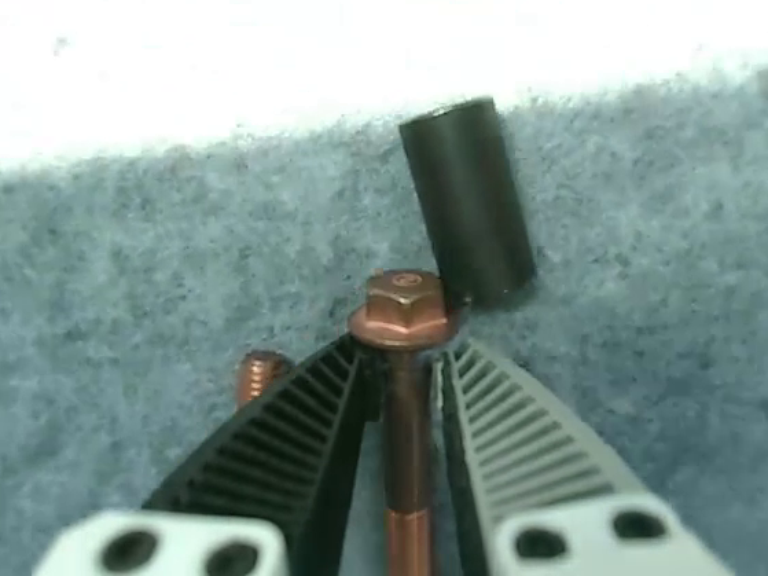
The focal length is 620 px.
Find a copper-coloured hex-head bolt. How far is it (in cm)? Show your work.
Position in the image: (260, 366)
Edge pixels: (237, 389), (278, 353)
Span in pixels = √((278 − 237)² + (389 − 353)²) = 55 px
Real span ≈ 1.1 cm
Depth = focal length × real span / span in pixels = 620 × 1.1 / 55 = 12.4 cm
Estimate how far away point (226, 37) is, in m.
0.119
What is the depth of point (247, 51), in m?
0.119
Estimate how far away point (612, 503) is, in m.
0.075
